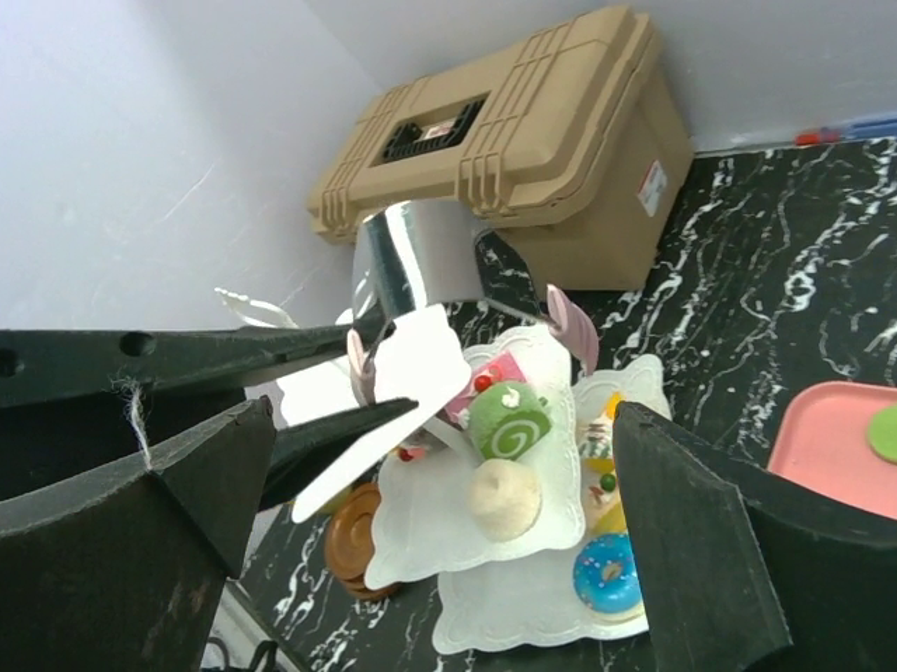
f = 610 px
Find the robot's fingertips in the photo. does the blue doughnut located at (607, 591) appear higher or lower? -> lower
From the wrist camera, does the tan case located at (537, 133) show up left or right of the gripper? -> right
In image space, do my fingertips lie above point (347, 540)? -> yes
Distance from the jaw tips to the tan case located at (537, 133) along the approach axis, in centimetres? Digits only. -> 40.0
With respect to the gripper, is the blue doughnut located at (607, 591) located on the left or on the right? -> right
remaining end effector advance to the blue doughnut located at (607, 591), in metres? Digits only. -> 0.067
